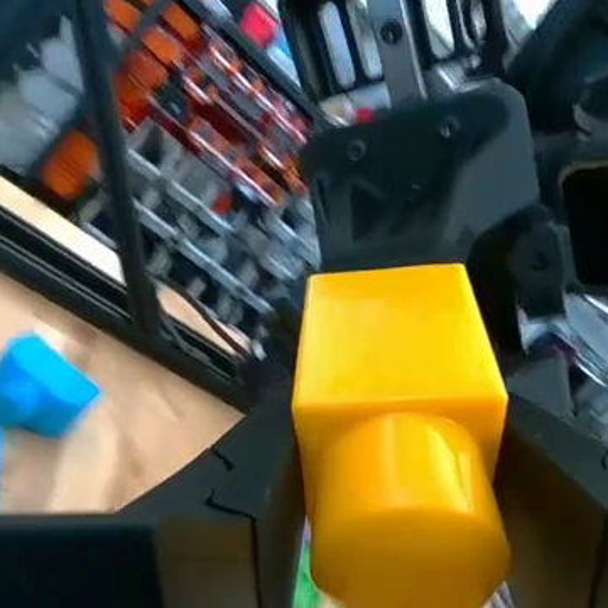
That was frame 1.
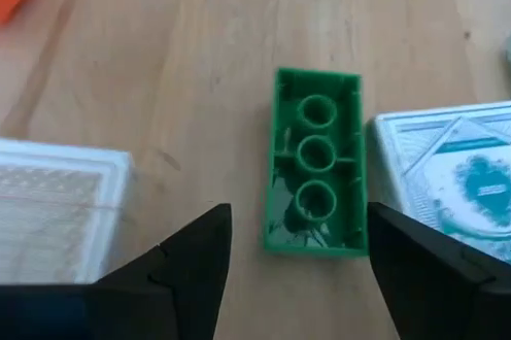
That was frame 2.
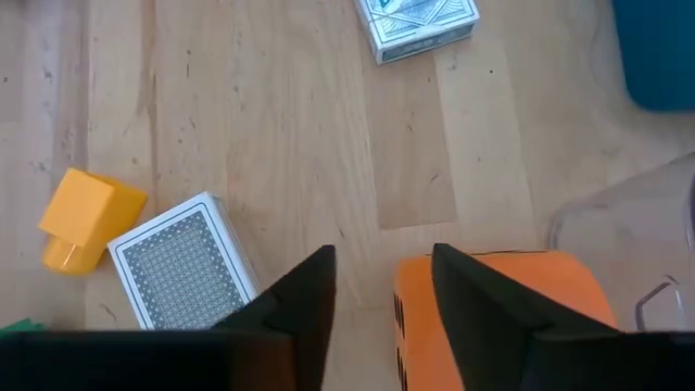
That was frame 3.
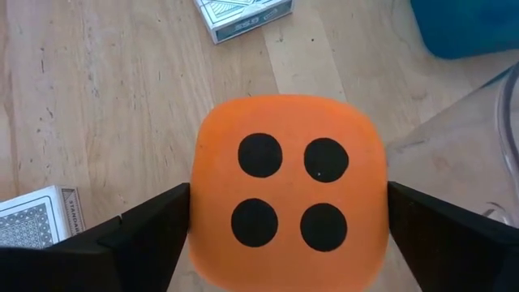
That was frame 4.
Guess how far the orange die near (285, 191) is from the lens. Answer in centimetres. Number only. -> 9.6
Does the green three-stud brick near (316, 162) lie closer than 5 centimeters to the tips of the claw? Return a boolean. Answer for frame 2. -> true
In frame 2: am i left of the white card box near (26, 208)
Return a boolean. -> false
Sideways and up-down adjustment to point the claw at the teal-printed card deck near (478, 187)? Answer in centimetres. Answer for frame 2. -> 6.2 to the right, 0.7 up
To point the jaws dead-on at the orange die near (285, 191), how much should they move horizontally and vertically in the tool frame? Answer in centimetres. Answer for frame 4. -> 0.1 to the left, 0.7 up
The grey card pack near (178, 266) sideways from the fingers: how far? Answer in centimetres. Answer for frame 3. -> 10.7 to the left
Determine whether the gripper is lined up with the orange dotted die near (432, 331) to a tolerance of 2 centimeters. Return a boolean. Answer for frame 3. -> false
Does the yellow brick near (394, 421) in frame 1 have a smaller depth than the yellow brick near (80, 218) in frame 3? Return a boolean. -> true
